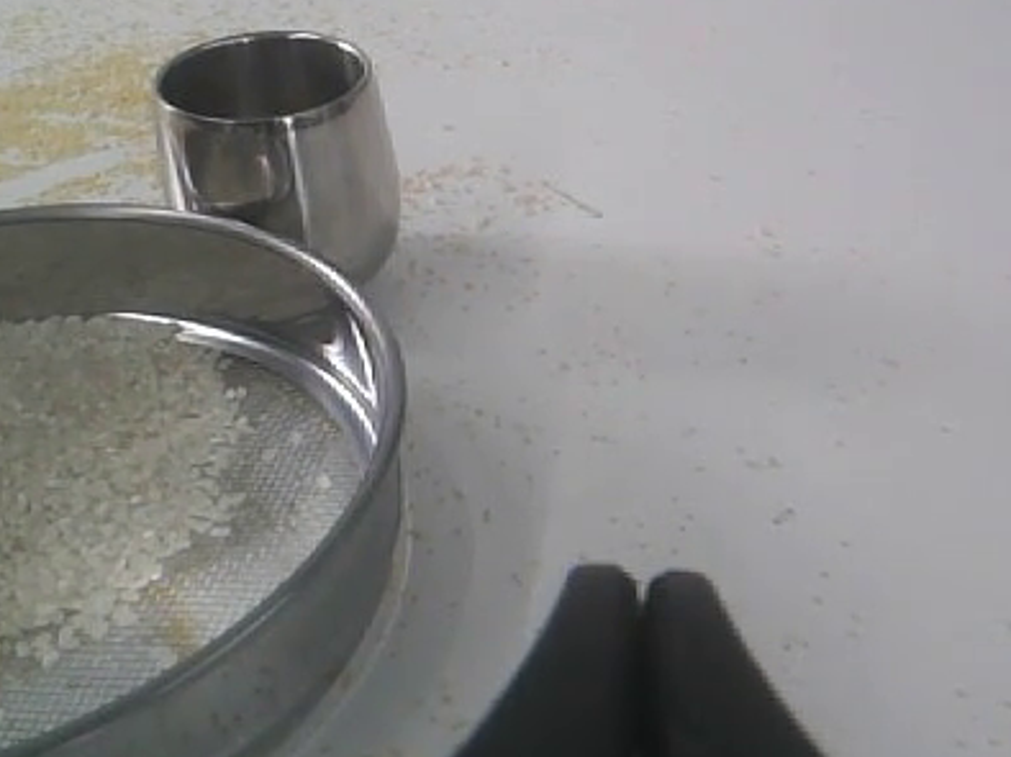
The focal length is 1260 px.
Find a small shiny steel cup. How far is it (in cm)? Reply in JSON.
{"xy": [275, 144], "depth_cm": 39.5}
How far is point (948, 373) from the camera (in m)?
0.417
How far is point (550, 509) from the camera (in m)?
0.368
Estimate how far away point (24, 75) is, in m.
0.585
